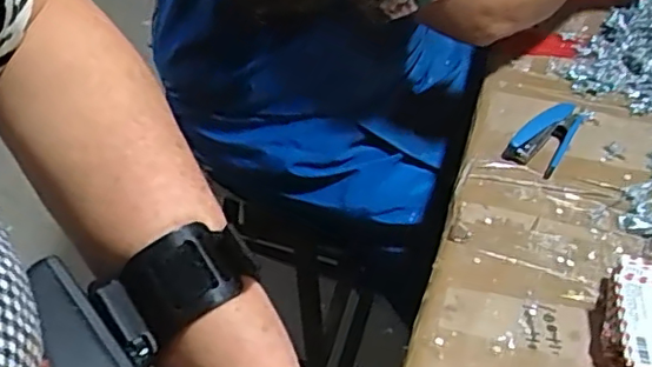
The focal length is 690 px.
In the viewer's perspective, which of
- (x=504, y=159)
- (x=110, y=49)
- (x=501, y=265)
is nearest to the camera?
(x=110, y=49)

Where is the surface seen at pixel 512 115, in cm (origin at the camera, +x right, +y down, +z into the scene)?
(20.4, -7.4, 75.7)

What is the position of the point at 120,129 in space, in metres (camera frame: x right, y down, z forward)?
(-0.084, -0.022, 0.285)

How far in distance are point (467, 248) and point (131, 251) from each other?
0.422 m

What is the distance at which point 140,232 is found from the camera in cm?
27.3

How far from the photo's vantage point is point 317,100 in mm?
784

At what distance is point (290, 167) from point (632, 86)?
0.413 metres

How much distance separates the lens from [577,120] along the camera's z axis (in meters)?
0.749

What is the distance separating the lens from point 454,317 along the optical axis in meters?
0.584

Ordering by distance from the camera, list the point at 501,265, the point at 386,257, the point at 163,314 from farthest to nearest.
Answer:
the point at 386,257 → the point at 501,265 → the point at 163,314

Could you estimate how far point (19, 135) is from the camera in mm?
292

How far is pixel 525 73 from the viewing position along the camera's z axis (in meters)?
0.824

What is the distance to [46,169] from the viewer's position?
287 mm

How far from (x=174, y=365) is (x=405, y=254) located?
63.0cm

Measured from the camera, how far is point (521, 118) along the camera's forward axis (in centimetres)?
75.2

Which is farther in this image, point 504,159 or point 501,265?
point 504,159

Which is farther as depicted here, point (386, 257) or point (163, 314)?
point (386, 257)

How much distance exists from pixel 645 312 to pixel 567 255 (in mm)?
100

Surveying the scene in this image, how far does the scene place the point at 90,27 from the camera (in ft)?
0.986

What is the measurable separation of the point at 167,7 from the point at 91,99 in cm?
55.6

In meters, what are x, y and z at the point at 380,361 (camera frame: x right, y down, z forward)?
(0.109, 0.355, 1.379)

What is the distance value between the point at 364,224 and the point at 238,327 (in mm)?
591

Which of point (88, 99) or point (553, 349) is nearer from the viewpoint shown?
point (88, 99)
